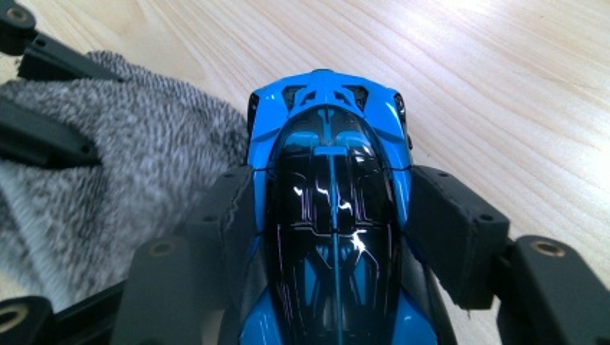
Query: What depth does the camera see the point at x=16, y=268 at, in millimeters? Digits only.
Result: 105
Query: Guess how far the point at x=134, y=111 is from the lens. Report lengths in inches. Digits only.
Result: 4.4
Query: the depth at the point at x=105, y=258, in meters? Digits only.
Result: 0.101
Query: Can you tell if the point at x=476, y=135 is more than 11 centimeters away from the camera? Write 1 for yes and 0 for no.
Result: 1
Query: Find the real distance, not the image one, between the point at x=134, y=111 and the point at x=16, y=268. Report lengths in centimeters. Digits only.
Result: 6.6
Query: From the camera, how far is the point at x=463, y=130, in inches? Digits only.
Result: 6.0
